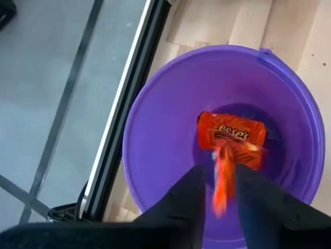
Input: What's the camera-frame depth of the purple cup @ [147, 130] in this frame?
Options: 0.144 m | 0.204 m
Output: 0.204 m
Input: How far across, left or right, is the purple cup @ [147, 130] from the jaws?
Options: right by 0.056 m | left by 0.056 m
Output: left by 0.056 m
